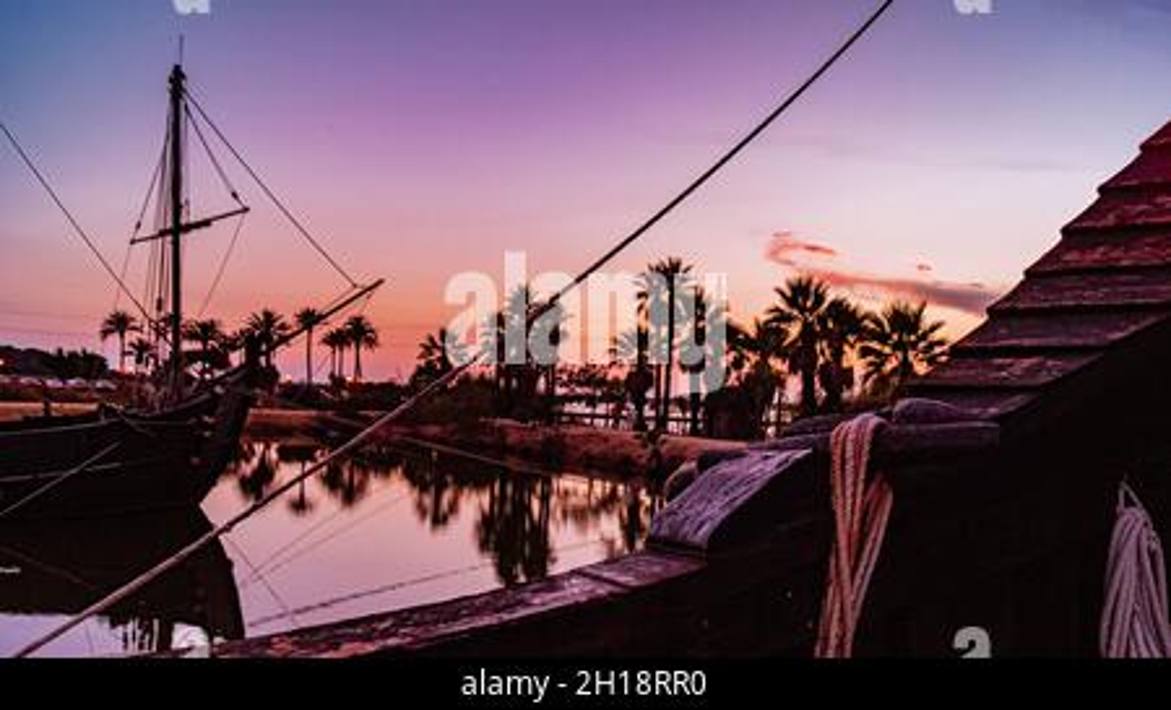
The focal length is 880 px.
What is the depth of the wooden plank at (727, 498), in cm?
213.4
